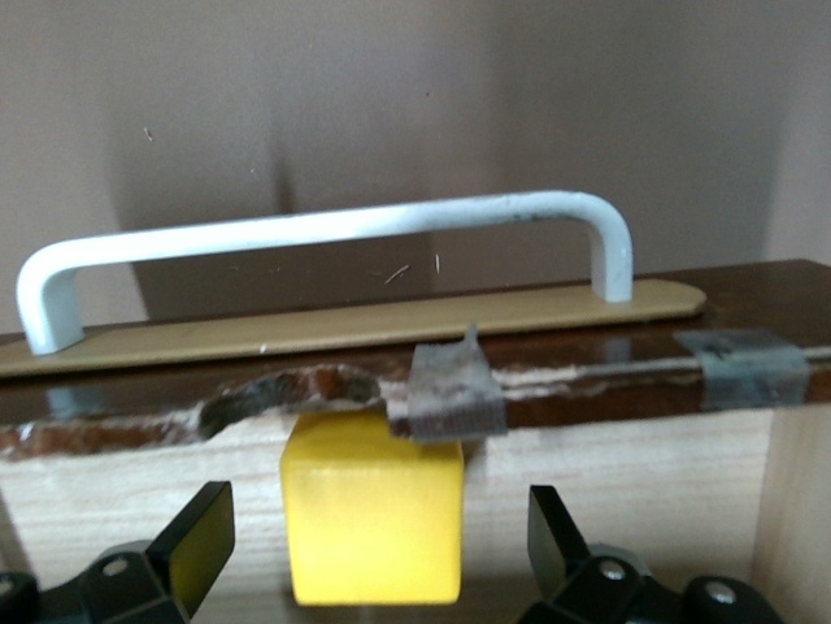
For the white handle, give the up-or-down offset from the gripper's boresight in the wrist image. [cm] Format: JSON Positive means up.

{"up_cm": 6.5}

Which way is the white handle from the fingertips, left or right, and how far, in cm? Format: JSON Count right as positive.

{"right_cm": -9.1}

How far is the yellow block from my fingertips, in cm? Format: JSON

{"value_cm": 3.0}

